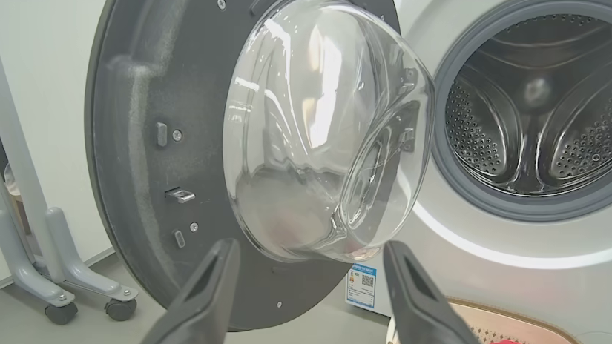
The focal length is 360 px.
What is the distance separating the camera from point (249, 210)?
1.104 ft

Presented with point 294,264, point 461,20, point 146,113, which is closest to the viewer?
point 146,113

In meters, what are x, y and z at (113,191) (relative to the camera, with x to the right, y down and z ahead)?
(-0.133, 0.014, 0.255)

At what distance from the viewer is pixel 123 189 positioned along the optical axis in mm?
254

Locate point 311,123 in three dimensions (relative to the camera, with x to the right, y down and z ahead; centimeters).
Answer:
(0.6, -4.3, 33.3)

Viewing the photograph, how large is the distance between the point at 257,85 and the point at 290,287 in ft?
0.759

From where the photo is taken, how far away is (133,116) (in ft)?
0.799

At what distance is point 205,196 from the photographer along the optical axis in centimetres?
29.7

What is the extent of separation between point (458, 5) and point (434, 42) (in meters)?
0.057

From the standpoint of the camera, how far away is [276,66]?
1.033 ft

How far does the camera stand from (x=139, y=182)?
25.3 cm

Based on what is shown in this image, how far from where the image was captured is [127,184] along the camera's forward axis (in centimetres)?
25.3

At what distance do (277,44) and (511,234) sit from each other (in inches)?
20.14

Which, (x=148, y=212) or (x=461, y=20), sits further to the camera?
(x=461, y=20)

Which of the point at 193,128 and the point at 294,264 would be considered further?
the point at 294,264

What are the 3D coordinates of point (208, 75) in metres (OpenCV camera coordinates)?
(-0.072, -0.070, 0.279)

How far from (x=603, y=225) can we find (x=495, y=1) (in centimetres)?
37.1

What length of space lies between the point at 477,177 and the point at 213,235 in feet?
1.577

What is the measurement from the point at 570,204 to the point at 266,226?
495mm

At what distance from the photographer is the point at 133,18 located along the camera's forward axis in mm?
241

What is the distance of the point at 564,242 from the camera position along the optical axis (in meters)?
0.558

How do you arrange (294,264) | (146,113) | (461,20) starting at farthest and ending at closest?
1. (461,20)
2. (294,264)
3. (146,113)
